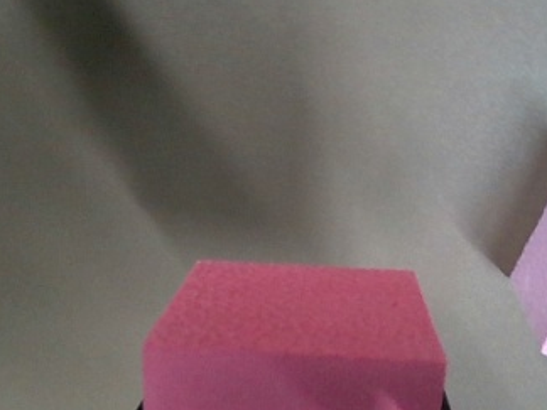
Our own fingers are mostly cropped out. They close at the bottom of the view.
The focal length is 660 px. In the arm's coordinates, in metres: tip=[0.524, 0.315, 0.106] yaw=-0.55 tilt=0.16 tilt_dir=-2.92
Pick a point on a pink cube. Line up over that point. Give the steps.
Pink cube: pixel (294, 405)
Where the gripper would land: (296, 409)
Error right in the image: about 0.007 m
Error up in the image: about 0.025 m
Image right, in the arm's axes = (cos(yaw), sin(yaw)) = (cos(-0.55), sin(-0.55)) = (0.853, -0.523)
Image up, in the arm's axes = (-sin(yaw), cos(yaw)) = (0.523, 0.853)
Move = error right * image right + error up * image up = 0.007 * (0.853, -0.523) + 0.025 * (0.523, 0.853) = (0.019, 0.018) m
New position = tip + move = (0.524, 0.315) + (0.019, 0.018) = (0.543, 0.333) m
Length of the move = sqrt(0.019^2 + 0.018^2) = 0.026 m
Lined up before moving (within 0.02 m)? 0.026 >= 0.02, so no
